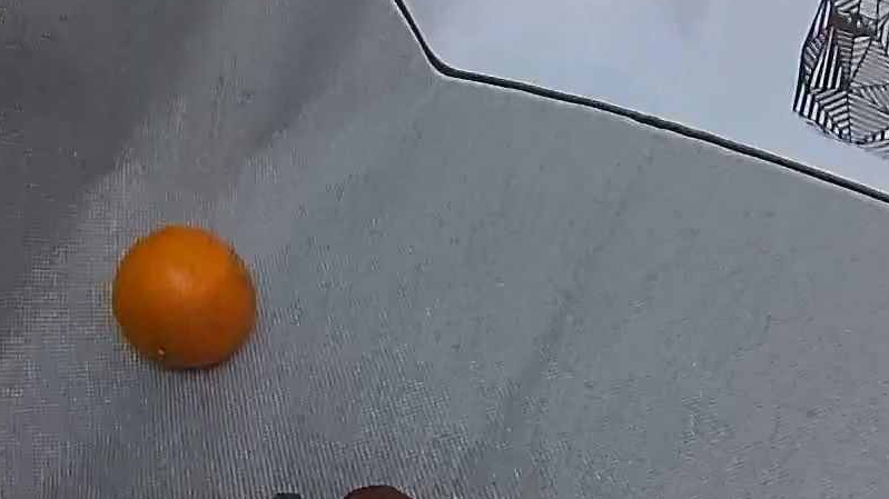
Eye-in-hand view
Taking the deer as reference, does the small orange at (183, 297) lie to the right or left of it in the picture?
left
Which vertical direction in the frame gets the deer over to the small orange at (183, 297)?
down
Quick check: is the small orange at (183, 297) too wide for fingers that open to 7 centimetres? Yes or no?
No.
